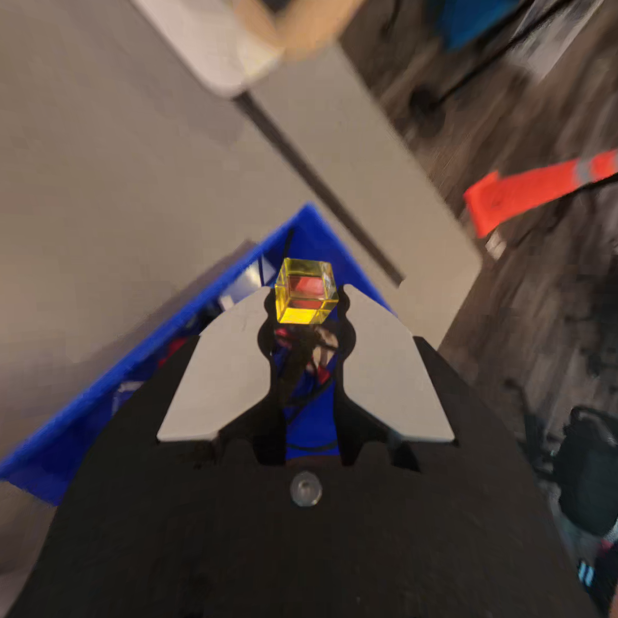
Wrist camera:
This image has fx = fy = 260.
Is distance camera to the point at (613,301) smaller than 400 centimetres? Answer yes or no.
yes

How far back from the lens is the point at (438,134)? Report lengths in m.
1.397

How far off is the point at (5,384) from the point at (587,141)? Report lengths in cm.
358.9

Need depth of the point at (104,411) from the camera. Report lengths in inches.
9.5

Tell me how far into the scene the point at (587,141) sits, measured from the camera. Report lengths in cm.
219.0

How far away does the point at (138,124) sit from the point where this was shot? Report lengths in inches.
9.9

